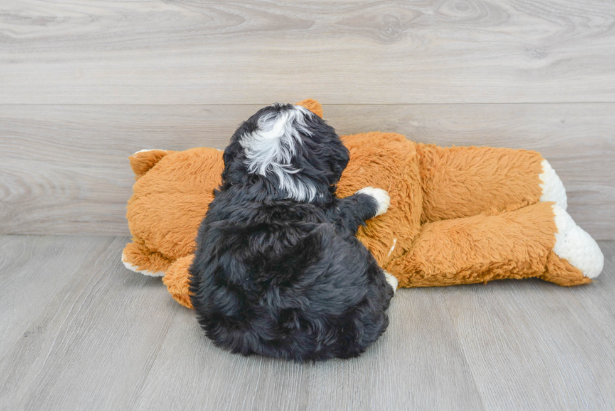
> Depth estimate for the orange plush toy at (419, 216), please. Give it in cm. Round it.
74 centimetres.
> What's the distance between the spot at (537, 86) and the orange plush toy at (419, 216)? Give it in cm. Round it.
22 centimetres.
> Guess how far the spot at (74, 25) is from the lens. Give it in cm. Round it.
76 centimetres.
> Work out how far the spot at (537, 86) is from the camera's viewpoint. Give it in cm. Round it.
76 centimetres.
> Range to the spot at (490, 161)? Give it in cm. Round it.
74 centimetres.
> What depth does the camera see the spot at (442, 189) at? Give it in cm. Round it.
74 centimetres.
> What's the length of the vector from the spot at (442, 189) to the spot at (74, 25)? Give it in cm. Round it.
51 centimetres.
